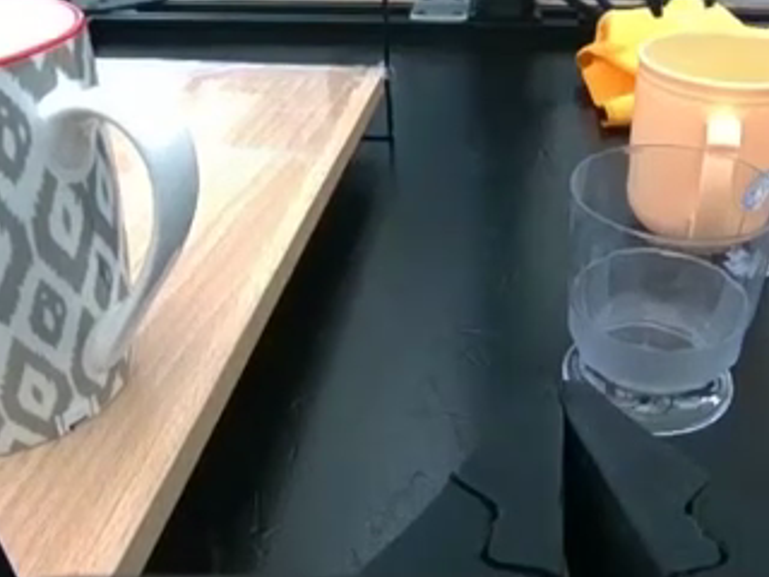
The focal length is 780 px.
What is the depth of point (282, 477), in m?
0.262
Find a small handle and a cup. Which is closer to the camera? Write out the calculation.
Small handle: at (78, 106), depth ≈ 17.3 cm
Cup: at (664, 289), depth ≈ 25.9 cm
Compare the depths: 17.3 < 25.9
Closer: small handle
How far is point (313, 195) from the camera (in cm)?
34.9
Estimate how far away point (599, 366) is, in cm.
28.7
